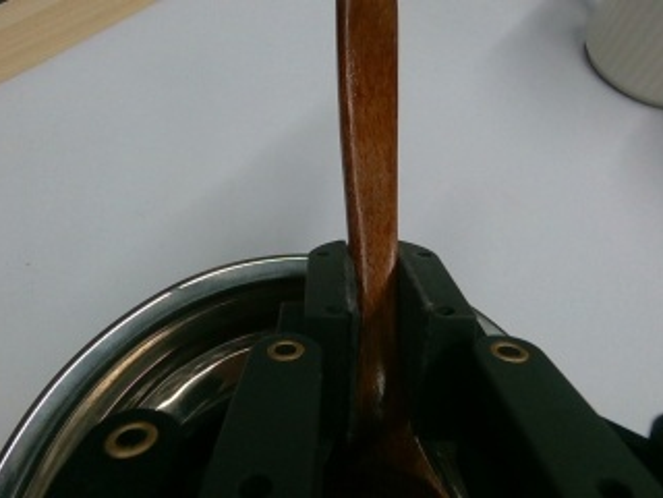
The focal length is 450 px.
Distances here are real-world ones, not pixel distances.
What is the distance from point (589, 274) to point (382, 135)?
14.1cm

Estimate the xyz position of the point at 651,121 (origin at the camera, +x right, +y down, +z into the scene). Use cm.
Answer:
(17.7, -7.0, 24.7)

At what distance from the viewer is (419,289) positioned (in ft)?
0.284

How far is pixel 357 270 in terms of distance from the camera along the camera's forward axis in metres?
0.101

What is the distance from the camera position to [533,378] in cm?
6.6

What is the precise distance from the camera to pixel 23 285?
0.164 meters

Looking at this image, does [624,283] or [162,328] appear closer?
[162,328]

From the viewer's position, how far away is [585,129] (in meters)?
0.238

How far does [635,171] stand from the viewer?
226 mm

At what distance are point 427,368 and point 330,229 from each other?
0.116m

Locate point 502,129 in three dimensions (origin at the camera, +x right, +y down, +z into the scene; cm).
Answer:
(8.8, -6.1, 23.1)

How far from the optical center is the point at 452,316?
7.8 centimetres

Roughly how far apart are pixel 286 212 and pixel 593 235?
0.138 m

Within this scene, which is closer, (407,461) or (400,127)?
(407,461)

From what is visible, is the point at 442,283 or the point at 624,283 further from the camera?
the point at 624,283

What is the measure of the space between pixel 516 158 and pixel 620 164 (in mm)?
55

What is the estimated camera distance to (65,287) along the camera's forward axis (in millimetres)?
165

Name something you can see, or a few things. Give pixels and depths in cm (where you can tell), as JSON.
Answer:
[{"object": "shiny steel bowl", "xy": [129, 320]}, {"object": "wooden spoon", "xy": [367, 125], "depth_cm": 9.6}]
